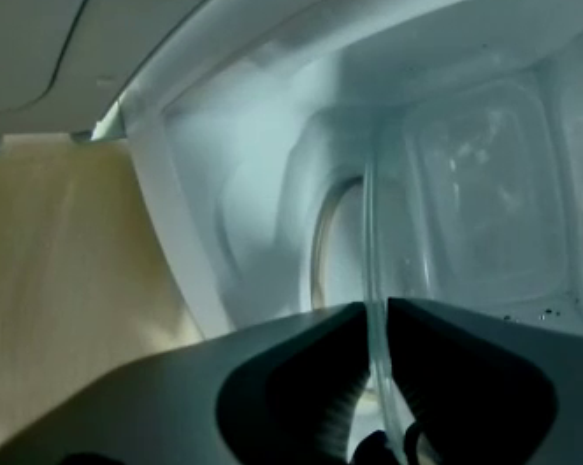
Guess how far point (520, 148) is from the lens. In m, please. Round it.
Estimated at 0.20 meters.
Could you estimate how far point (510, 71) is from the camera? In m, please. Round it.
Looks like 0.16 meters.
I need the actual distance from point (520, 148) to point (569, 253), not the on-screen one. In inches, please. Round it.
Around 6 inches.
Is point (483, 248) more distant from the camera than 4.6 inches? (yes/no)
Yes.
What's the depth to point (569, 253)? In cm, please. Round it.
Around 20 centimeters.
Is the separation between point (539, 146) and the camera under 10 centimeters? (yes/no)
No.
